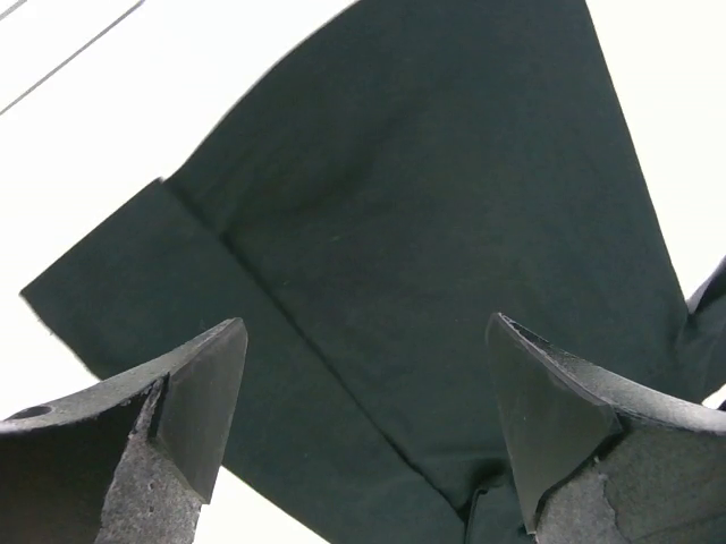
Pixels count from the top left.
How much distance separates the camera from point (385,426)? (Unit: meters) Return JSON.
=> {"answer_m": 0.373}
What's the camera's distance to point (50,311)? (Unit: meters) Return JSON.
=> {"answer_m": 0.256}
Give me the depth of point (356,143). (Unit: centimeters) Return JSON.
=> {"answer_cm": 29.2}
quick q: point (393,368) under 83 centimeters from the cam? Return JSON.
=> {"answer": true}
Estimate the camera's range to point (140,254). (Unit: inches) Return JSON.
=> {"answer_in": 10.4}
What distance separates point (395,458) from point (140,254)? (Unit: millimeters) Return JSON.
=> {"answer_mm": 264}
